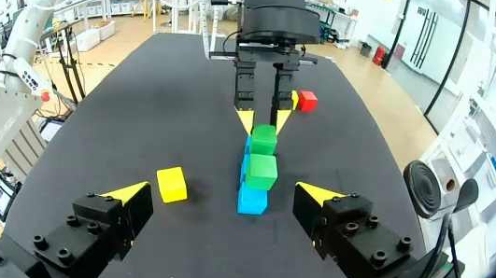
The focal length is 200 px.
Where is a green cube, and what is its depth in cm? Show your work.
Location: (262, 172)
Edge pixels: (246, 170), (277, 174)
Apparent span = √((277 - 246)² + (174 - 170)²) = 31 px
Real span ≈ 3.3 cm
Depth = focal length × real span / apparent span = 200 × 3.3 / 31 = 21.3 cm
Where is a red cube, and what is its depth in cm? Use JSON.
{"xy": [308, 100], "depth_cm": 38.0}
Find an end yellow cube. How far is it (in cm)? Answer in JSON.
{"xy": [171, 179], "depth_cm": 20.9}
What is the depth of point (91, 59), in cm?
204.2
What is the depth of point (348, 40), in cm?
369.5
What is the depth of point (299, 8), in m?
0.147
